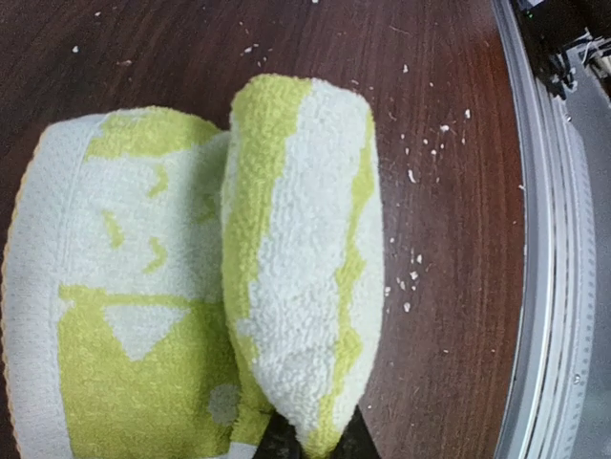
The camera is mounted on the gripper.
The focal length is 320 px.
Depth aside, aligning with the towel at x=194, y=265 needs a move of 0.033 metres to the left and 0.047 metres up.
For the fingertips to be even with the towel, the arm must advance 0.008 metres.
